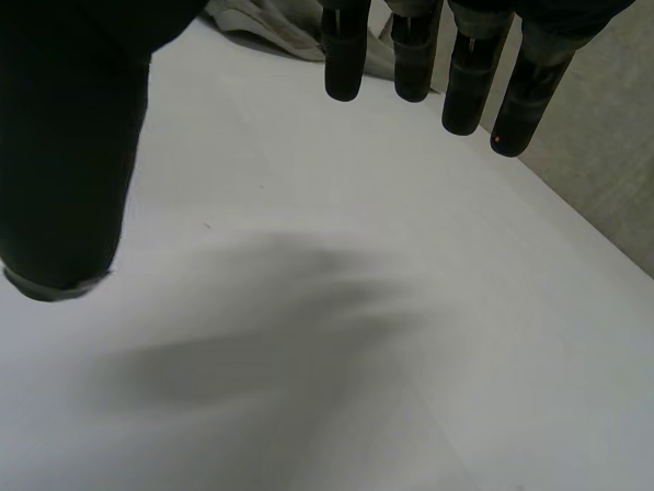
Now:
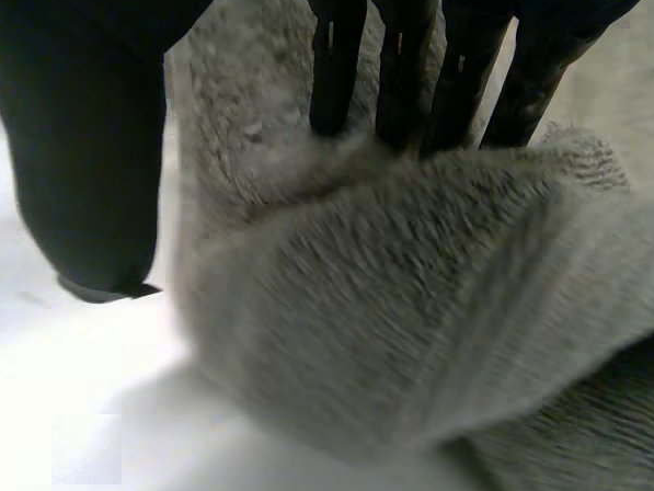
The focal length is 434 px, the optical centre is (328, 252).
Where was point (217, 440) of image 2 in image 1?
[132, 340]
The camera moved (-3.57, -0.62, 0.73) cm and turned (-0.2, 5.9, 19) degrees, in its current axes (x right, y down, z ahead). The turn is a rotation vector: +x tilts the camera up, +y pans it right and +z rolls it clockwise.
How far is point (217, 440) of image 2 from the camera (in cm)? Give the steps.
Match in image 1: (132, 340)
Lens distortion: small
With the camera's turn undone = (132, 340) rotated by (0.2, -5.9, -19) degrees = (119, 412)
Shift in x = 119 − 217 = -98 px
Pixels from centre = 119 − 328 = -209 px
Depth = (focal length × move right − pixels from centre × move ahead) / shift = (434 × (-3.57) − (-209) × 0.73) / (-98) = (-1549.38 − (-152.57)) / (-98) = -1396.81 / (-98) = 14.3 cm
